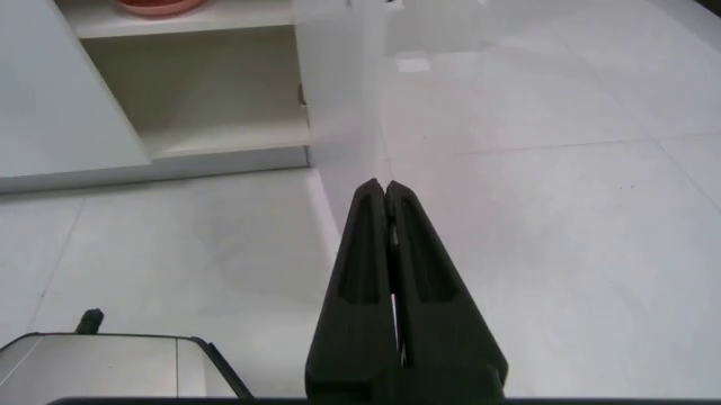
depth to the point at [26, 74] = 25.4 in
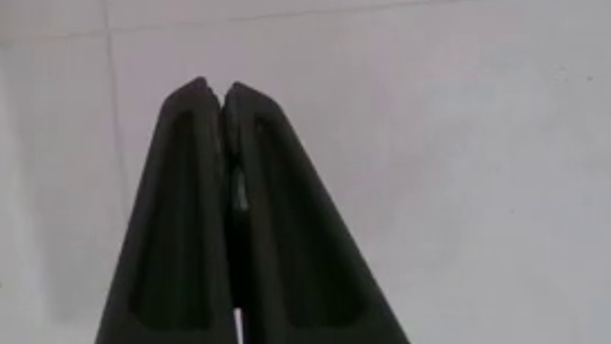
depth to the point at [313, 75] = 38.5 in
